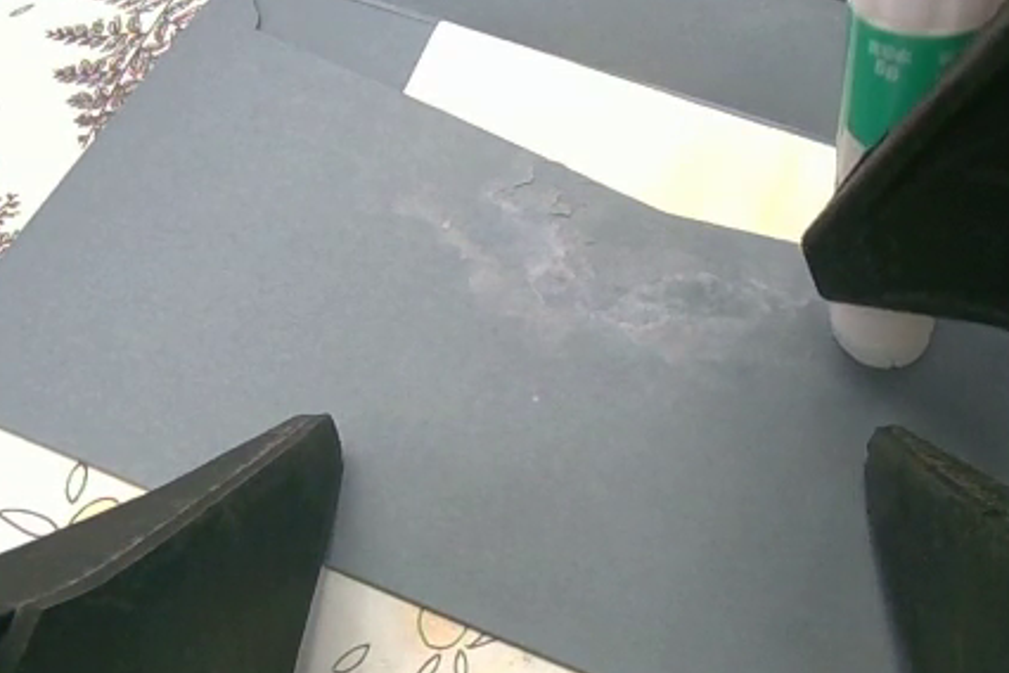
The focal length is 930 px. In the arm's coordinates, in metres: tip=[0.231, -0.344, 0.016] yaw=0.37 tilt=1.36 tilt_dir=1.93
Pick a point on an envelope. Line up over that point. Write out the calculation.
Envelope: pixel (425, 207)
Going straight down, the gripper lands at: (599, 453)
Error right in the image ≈ -0.033 m
Error up in the image ≈ 0.048 m
Image right, in the arm's axes = (cos(yaw), sin(yaw)) = (cos(0.37), sin(0.37)) = (0.932, 0.362)
Image up, in the arm's axes = (-sin(yaw), cos(yaw)) = (-0.362, 0.932)
Move = error right × image right + error up × image up = -0.033 × (0.932, 0.362) + 0.048 × (-0.362, 0.932) = (-0.048, 0.033) m
New position = tip + move = (0.231, -0.344) + (-0.048, 0.033) = (0.183, -0.311) m
Length of the move = √((-0.048)² + 0.033²) = 0.058 m
Lined up to begin with (within 0.02 m)? 0.058 ≥ 0.02, so no
